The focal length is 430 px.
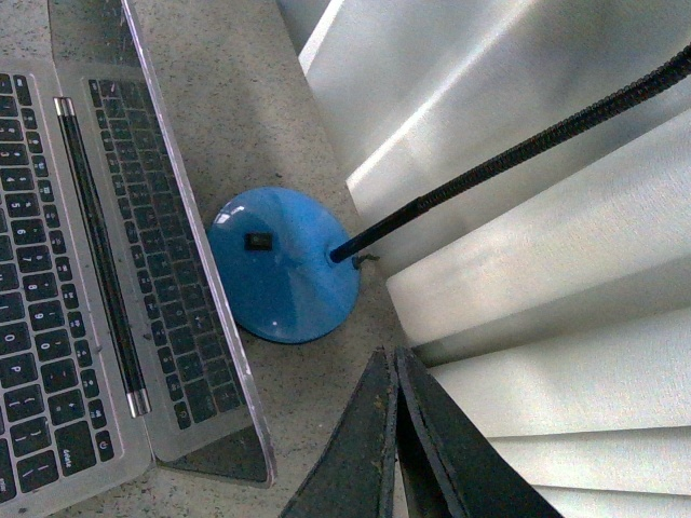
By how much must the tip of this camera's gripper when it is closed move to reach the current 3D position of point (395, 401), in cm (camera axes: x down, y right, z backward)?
(0.3, 0.1, 2.1)

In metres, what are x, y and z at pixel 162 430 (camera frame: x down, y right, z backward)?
(0.107, -0.118, -0.274)

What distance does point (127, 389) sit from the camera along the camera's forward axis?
271mm

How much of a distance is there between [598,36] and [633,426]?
0.23m

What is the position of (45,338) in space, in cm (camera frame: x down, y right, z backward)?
(4.5, -18.2, -25.7)

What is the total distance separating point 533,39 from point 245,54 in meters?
0.29

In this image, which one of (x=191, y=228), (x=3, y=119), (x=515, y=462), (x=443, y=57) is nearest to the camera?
(x=191, y=228)

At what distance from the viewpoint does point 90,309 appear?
277 mm

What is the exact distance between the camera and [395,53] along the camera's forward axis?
422mm

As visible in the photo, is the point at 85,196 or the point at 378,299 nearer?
the point at 85,196

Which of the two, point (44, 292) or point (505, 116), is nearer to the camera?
point (44, 292)

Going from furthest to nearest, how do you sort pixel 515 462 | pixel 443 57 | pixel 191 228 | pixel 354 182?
pixel 354 182
pixel 443 57
pixel 515 462
pixel 191 228

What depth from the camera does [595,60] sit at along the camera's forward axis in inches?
10.26

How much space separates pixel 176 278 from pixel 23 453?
0.17m

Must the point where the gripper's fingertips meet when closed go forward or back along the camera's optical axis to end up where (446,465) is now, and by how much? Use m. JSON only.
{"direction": "back", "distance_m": 0.035}

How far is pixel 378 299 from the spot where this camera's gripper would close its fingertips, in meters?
0.32

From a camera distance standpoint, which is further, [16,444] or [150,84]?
[16,444]

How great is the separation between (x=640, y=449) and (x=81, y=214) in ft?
1.28

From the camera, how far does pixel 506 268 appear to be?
0.31 meters

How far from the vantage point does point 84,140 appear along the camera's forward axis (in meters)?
0.32

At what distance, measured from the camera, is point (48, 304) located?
0.26 m

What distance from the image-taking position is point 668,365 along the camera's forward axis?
23.6 centimetres

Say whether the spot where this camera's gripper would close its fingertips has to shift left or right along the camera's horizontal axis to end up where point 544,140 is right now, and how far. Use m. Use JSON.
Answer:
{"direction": "right", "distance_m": 0.091}

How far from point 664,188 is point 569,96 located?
96 millimetres

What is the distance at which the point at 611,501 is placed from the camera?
0.28m

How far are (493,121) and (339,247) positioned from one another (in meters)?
0.15

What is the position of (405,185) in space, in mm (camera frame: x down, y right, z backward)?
(-73, 54, -396)
